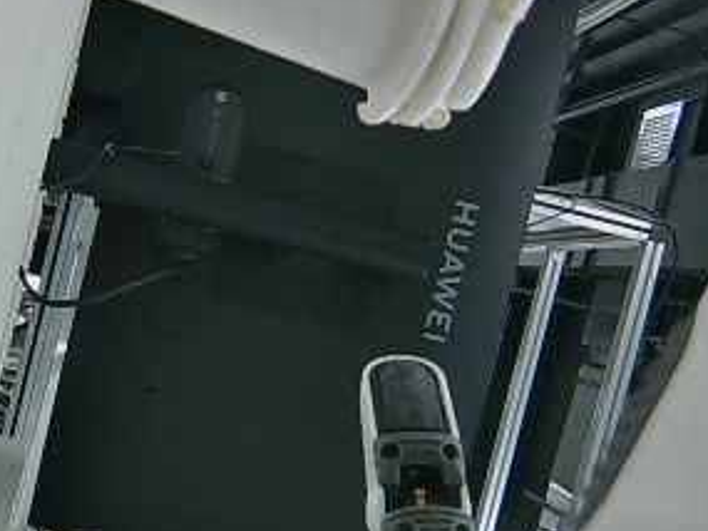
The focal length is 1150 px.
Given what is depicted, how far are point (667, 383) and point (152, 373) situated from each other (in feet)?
2.554

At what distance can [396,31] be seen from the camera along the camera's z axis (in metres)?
0.191

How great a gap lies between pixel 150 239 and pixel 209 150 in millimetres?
80

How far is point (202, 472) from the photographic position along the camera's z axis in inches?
33.59

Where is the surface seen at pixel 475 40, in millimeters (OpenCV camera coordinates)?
(19, -37, 196)

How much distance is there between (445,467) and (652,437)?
0.136 metres

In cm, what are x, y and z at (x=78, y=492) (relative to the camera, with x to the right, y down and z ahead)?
(-20.7, 17.2, 84.8)

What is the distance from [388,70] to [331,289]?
66.4cm

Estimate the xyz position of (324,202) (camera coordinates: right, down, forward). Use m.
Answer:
(-0.023, -0.047, 0.867)

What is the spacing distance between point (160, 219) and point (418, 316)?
0.205 metres

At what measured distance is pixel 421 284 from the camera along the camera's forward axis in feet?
2.836

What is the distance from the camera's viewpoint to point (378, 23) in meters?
0.190

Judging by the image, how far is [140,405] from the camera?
2.796 ft

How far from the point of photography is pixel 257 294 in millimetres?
859

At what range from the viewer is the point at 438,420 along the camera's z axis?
236mm

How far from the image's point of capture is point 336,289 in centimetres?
86.0

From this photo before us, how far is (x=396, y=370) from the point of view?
23.9cm

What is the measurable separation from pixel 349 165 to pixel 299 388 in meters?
0.170
